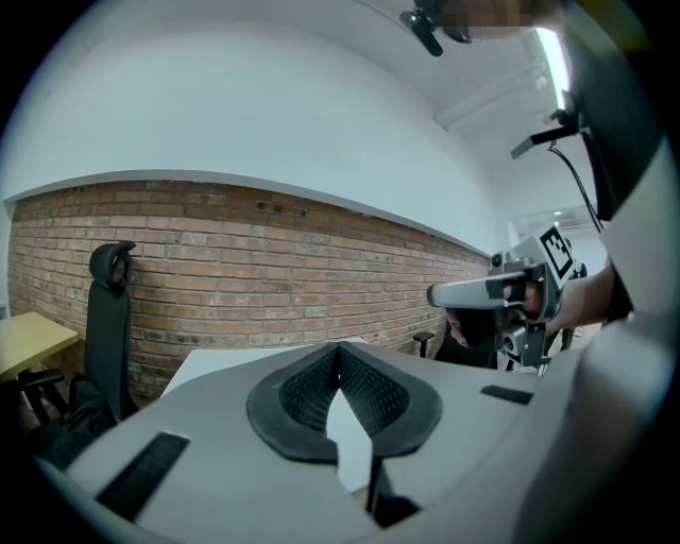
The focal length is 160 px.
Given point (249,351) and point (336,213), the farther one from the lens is point (336,213).
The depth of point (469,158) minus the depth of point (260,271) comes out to 904 millimetres.
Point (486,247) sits 1666 millimetres from the camera.
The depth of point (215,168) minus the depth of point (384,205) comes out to -349 millimetres.
